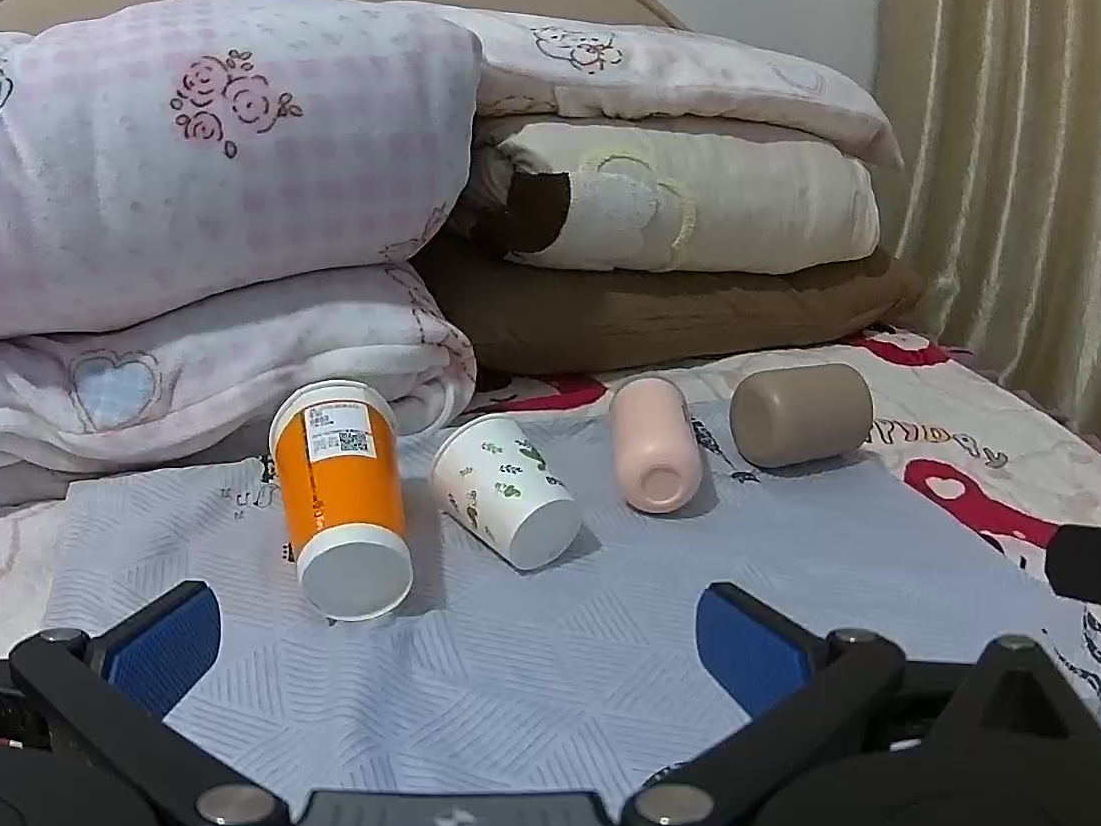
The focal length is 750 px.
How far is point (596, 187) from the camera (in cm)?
65.5
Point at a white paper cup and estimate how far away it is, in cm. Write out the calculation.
Location: (493, 485)
Edges: (453, 432), (552, 560)
Size in the image = √((552 - 453)² + (560 - 432)²) = 162 px
Physical size ≈ 10.0 cm
Depth = focal length × physical size / size in the image = 750 × 10.0 / 162 = 46.3 cm
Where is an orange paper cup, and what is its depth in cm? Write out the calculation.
Location: (332, 435)
Edges: (284, 507), (400, 493)
Size in the image = √((400 - 284)² + (507 - 493)²) = 117 px
Physical size ≈ 6.6 cm
Depth = focal length × physical size / size in the image = 750 × 6.6 / 117 = 42.3 cm
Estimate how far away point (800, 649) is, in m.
0.10
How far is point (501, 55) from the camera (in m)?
0.62
